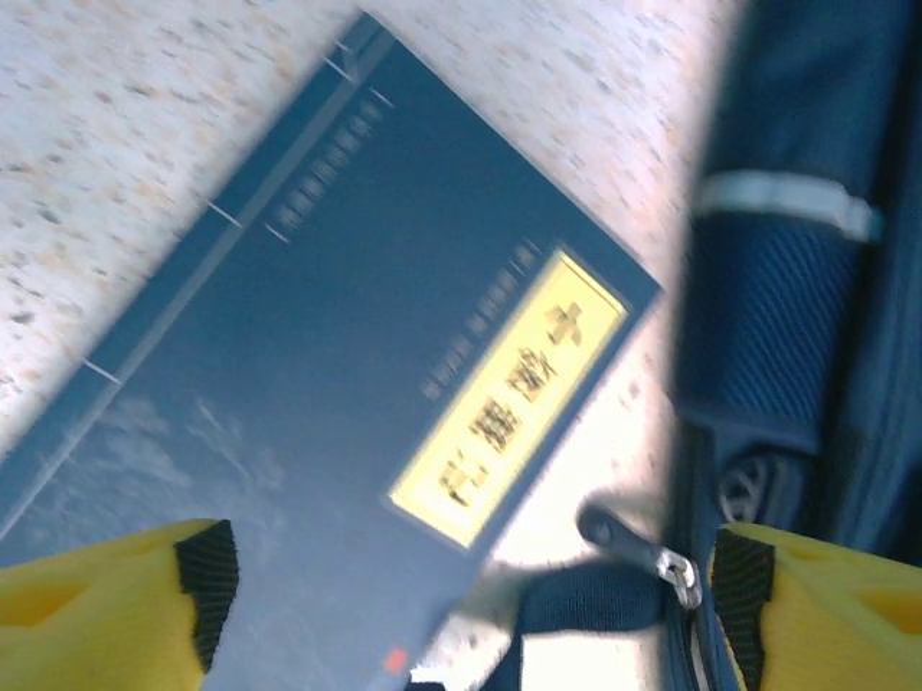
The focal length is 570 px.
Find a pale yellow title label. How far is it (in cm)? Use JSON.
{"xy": [510, 390], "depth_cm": 18.0}
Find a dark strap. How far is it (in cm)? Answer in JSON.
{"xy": [620, 598], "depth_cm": 20.5}
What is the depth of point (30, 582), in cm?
7.2
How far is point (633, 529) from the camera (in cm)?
20.6
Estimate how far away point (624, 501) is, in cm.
20.6
